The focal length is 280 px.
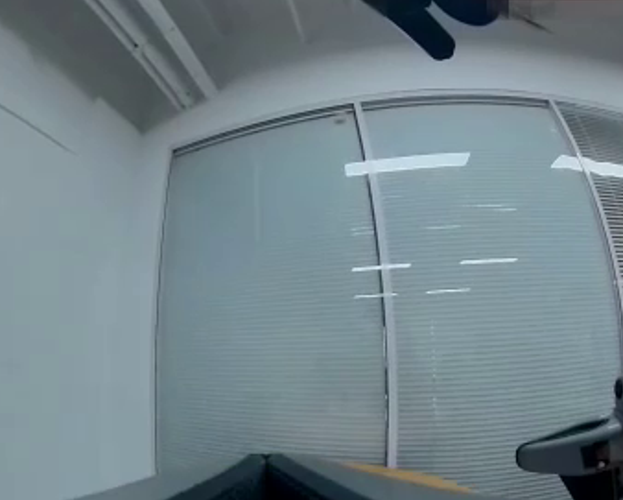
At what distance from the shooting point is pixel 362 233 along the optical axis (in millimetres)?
1229

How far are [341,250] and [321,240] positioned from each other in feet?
0.326

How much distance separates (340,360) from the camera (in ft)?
3.396

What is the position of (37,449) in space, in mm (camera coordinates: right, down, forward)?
(-1099, 745, 591)

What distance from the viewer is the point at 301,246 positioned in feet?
4.109

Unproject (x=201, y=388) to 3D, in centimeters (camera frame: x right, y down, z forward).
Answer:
(-48.5, 60.8, 106.5)

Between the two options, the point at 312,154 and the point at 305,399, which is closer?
the point at 305,399

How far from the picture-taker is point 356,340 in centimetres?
105.8

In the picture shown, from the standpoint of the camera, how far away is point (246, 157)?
151.2 centimetres

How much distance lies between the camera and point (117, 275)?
1310 millimetres

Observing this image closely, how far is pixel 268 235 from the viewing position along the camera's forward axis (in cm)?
130.3

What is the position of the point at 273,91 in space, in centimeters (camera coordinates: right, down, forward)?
(-20.2, -98.1, 166.7)

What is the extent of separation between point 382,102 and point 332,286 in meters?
1.041

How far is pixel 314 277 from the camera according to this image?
3.891 ft

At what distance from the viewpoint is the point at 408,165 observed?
52.04 inches

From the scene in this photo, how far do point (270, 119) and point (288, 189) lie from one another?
0.489 m

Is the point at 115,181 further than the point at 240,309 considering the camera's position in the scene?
Yes

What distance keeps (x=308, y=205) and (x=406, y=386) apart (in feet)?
2.895

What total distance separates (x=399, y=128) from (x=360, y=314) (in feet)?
3.147

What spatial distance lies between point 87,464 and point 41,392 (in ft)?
1.398
